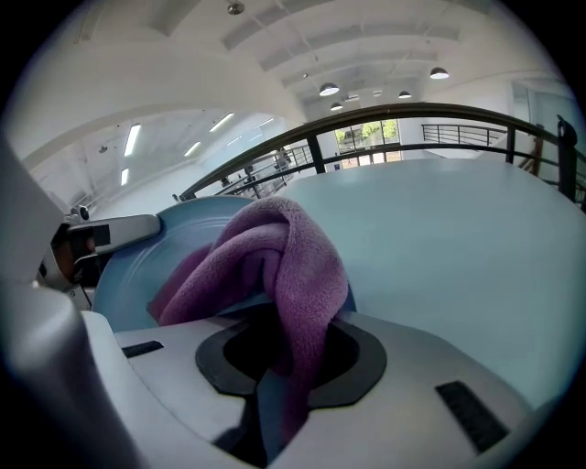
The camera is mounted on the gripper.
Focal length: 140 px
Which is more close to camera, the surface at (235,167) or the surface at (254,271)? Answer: the surface at (254,271)
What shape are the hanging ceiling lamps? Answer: They are dome-shaped.
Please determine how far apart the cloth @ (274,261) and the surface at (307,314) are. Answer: roughly 1.5 in
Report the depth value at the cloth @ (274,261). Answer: roughly 3.4 in
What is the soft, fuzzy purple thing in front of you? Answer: It is a purple cloth that looks like a towel.
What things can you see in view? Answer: Purple cloth, blue round container, table, railing, ceiling lights, gripper
